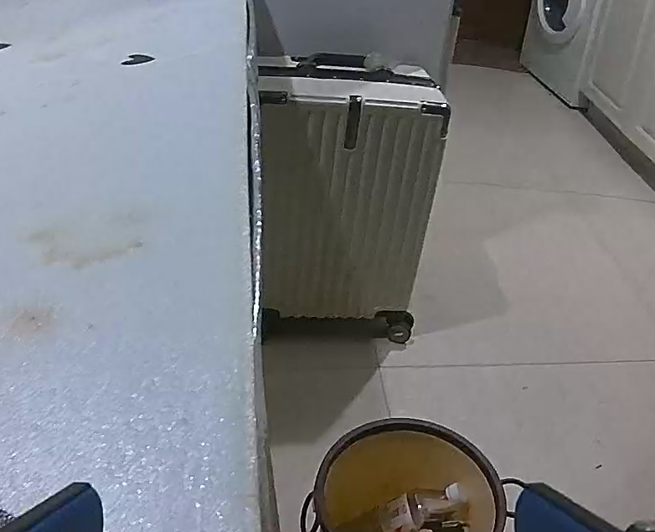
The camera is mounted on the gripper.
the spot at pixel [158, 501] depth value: 17.1 centimetres.
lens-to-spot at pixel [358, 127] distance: 102.0 centimetres.
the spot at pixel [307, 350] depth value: 127.8 centimetres.
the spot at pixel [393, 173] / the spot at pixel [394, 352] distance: 40.5 centimetres.
